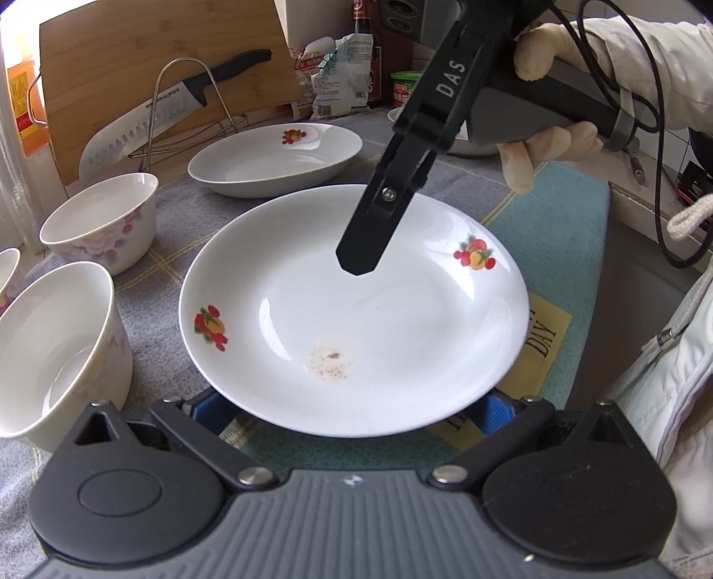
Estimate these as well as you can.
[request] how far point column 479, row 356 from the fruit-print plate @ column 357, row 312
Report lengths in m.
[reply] approx. 0.069 m
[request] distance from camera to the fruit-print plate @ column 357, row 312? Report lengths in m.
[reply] approx. 0.177 m
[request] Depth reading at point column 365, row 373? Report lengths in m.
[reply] approx. 0.151 m
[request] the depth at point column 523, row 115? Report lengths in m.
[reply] approx. 0.128 m
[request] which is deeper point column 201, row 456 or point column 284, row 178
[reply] point column 284, row 178
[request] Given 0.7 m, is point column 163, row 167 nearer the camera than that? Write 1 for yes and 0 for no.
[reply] 1
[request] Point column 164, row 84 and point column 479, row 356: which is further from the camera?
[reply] point column 164, row 84
